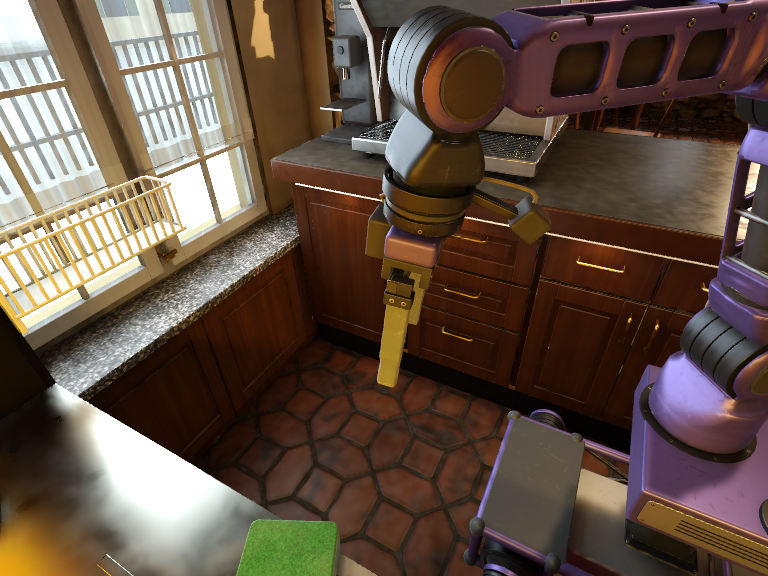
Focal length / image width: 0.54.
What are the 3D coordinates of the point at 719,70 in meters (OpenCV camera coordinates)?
(0.238, -0.154, 0.302)

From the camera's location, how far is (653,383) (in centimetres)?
73.6

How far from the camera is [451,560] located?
133.7 cm

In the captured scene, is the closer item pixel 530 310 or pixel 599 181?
pixel 599 181

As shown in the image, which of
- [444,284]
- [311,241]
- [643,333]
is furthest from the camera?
[311,241]

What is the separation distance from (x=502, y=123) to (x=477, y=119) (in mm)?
1336

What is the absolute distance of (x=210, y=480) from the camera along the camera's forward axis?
53.3 cm

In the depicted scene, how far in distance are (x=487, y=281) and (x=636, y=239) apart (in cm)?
46.8

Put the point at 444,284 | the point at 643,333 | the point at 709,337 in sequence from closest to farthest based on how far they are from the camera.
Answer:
the point at 709,337 < the point at 643,333 < the point at 444,284

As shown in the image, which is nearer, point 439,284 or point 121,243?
point 121,243

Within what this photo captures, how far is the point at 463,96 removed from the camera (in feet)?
0.816

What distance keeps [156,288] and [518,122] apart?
1379mm

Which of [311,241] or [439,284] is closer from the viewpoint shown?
[439,284]

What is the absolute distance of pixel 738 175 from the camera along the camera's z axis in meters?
0.449

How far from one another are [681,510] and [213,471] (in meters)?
1.518

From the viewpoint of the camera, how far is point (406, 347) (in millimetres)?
1857

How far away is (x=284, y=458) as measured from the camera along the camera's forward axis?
164.0cm

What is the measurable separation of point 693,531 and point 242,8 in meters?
1.883

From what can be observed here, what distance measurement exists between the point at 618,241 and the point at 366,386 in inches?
47.23

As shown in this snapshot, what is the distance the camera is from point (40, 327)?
1.195 m

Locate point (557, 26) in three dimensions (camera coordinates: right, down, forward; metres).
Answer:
(0.102, -0.153, 0.250)

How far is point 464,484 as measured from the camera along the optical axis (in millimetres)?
1536

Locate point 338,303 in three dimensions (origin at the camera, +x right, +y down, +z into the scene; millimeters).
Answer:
(-201, 69, 1883)
